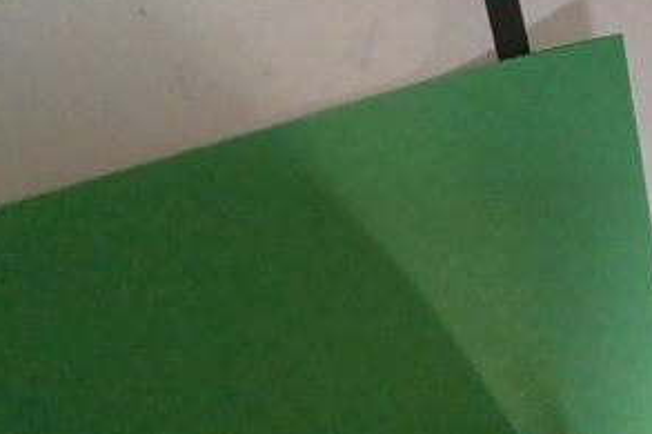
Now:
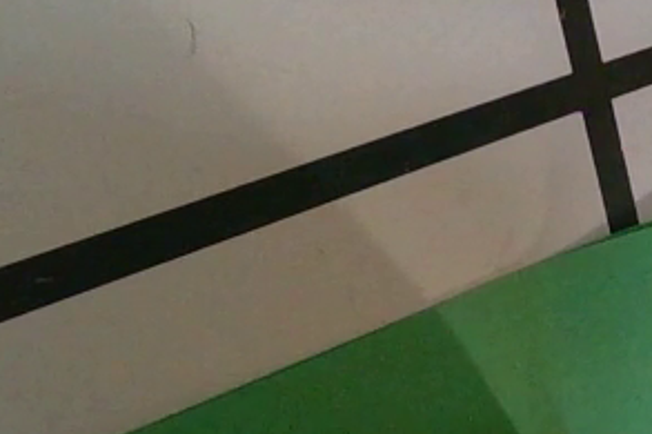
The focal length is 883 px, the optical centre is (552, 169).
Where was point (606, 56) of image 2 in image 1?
out of view
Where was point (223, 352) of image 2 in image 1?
[23, 114]
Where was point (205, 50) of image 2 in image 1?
out of view
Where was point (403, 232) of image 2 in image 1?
[250, 2]
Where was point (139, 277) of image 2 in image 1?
out of view
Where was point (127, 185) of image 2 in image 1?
out of view
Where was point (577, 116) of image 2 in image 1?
out of view
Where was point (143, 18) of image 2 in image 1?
out of view
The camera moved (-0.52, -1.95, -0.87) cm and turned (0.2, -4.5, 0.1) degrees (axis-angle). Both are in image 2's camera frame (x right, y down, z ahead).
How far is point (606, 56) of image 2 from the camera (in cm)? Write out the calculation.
Same point in image 1: out of view, so can't triangulate
Depth ≈ 9.4 cm
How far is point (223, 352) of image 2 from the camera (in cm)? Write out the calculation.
Same point in image 1: (23, 114)
Lens distortion: small
Corrected for the turn = (23, 114) rotated by (-0.2, 4.5, -0.1) degrees = (113, 120)
Disparity in y = 120 − 352 = -232 px
Pixels from centre = 120 − 169 = -49 px
Depth = (focal length × move down − pixels from centre × move ahead) / disparity = (883 × (-1.95) − (-49) × (-0.87)) / (-232) = (-1721.85 − 42.63) / (-232) = -1764.48 / (-232) = 7.6 cm
